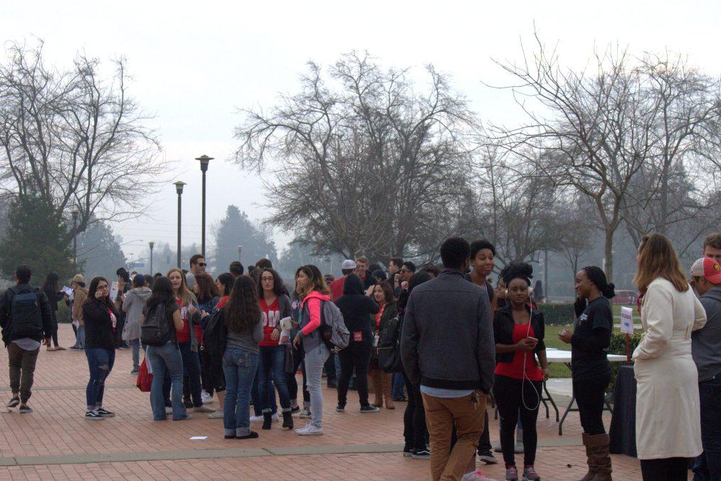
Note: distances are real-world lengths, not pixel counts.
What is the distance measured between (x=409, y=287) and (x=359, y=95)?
3035 centimetres

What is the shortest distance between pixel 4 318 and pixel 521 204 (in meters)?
30.1

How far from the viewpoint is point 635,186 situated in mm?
24381

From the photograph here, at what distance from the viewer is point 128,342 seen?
14.2 meters

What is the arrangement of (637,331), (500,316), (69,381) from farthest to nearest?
(637,331) > (69,381) > (500,316)

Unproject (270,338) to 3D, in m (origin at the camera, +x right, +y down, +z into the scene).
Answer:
(-1.05, 1.14, 10.67)

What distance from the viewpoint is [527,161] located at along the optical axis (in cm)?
1920

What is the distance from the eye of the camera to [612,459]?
9.15m

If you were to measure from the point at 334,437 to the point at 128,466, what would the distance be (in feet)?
8.48

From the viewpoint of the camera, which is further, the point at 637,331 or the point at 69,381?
the point at 637,331

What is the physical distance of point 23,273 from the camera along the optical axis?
40.7ft

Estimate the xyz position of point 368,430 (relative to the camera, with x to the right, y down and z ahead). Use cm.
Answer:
(9, 228, 1101)

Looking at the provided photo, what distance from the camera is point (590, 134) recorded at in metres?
17.8

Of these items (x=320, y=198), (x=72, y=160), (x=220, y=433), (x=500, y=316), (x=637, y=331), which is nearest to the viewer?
(x=500, y=316)

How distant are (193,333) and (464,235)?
2878 centimetres

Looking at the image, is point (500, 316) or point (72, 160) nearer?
point (500, 316)

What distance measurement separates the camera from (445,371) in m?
6.43

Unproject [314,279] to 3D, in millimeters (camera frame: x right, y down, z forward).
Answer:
(-553, 472, 10938)

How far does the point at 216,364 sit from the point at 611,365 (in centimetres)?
544

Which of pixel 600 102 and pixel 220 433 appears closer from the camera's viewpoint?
pixel 220 433

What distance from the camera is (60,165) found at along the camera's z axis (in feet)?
145

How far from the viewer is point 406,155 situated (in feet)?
130

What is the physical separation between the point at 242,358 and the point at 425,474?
273 cm
